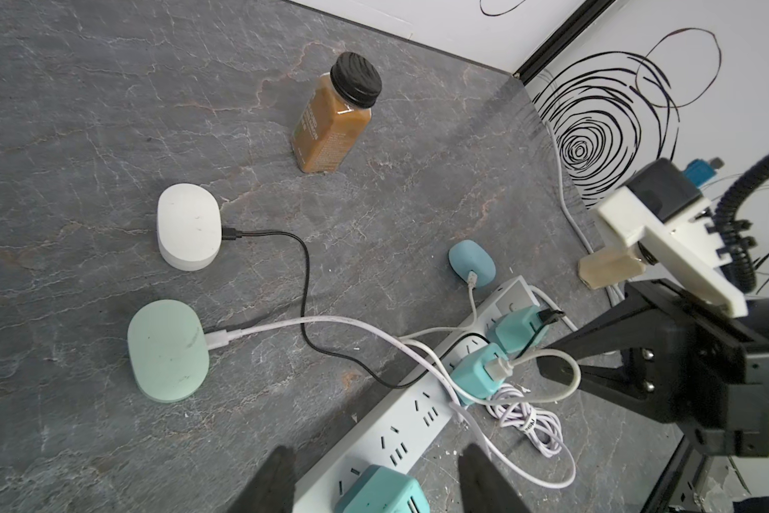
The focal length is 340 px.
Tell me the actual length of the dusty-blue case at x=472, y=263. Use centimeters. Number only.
6.2
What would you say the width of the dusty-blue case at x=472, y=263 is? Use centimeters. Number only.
4.3
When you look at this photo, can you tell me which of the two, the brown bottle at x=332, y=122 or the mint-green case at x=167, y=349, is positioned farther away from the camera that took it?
brown bottle
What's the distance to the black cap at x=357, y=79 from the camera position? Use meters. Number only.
0.274
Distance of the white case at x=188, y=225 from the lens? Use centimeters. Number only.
24.1
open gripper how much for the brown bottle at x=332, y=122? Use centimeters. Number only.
5.4
